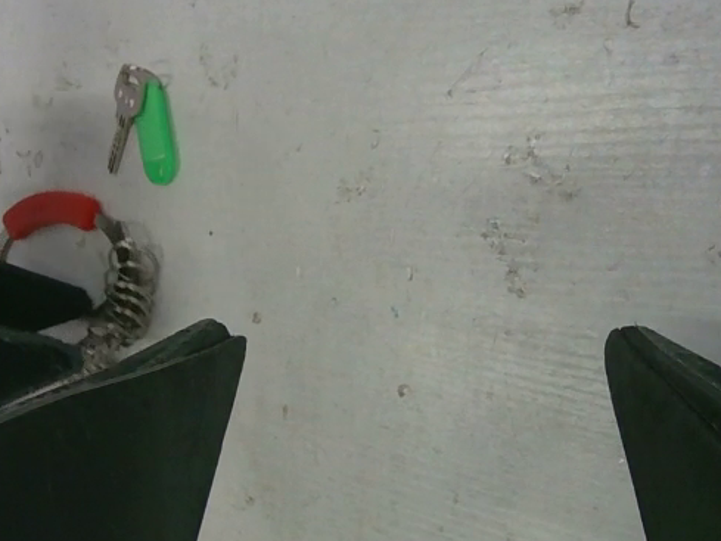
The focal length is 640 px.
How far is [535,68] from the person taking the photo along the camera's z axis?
0.208m

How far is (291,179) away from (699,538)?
210 mm

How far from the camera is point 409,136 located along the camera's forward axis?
0.238 metres

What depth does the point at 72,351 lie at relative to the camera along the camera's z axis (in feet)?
0.954

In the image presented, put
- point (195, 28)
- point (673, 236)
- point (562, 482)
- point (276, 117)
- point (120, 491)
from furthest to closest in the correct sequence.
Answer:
point (195, 28) → point (276, 117) → point (562, 482) → point (673, 236) → point (120, 491)

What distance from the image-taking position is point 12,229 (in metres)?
0.384

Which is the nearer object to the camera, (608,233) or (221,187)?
(608,233)

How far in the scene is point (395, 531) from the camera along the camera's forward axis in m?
0.262

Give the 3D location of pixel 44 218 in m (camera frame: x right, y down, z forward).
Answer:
(-0.169, -0.028, 0.365)

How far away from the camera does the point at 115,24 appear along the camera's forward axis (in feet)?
1.048

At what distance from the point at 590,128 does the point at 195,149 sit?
0.587 ft

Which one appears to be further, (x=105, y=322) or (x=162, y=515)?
(x=105, y=322)

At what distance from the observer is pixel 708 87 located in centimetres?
17.9

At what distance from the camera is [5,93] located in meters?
0.376

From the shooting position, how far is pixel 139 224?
326 millimetres

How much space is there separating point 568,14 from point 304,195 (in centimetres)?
12.4

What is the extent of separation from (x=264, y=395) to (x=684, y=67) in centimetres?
21.4

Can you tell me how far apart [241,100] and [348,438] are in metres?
0.151

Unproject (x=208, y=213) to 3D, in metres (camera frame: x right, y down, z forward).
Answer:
(-0.068, -0.026, 0.299)

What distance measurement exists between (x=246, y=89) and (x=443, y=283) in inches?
4.77

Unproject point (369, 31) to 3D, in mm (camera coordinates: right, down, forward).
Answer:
(4, -91, 242)

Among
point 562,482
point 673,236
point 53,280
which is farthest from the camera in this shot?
point 53,280

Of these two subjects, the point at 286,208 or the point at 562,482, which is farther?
the point at 286,208
